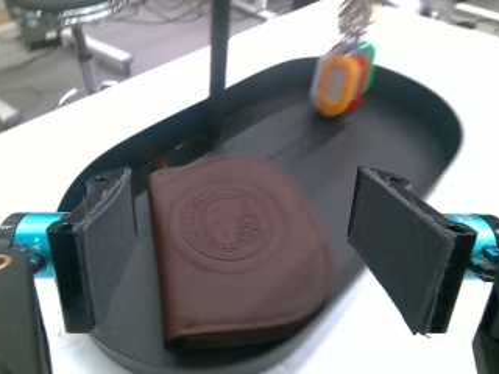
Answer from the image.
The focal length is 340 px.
**Keeping the tray at (398, 136) where it is, which way must the brown zip pouch be moved to reach it, right or left?**
Right.

**Is the brown zip pouch narrow enough to fit between gripper fingers opened all the way to 5 cm? (Y/N)**
N.

**Judging by the image, which way, down or up, should the tray at (398, 136) go to reach the brown zip pouch?**
Down.

**Does moving the tray at (398, 136) to where the brown zip pouch is mean moving it farther from the camera or closer to the camera?**
Closer.

